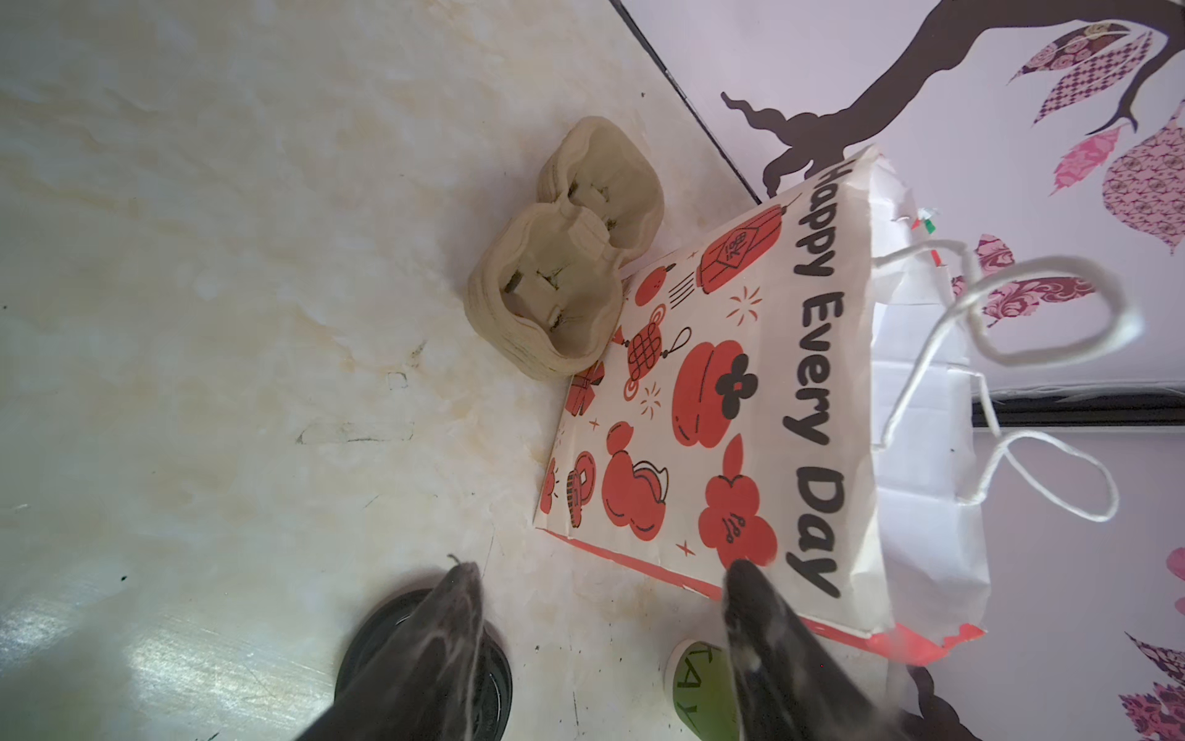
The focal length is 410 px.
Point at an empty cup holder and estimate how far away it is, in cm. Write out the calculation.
Location: (565, 256)
Opposite edges: (518, 213), (622, 284)
Size in the image = sqrt((622 - 518)^2 + (284 - 213)^2) = 126 px
Real size: about 9.5 cm
Distance from the camera = focal length * real size / size in the image = 410 * 9.5 / 126 = 30.9 cm
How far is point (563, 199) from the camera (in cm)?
32.0
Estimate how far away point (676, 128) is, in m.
0.530
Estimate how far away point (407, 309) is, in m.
0.312
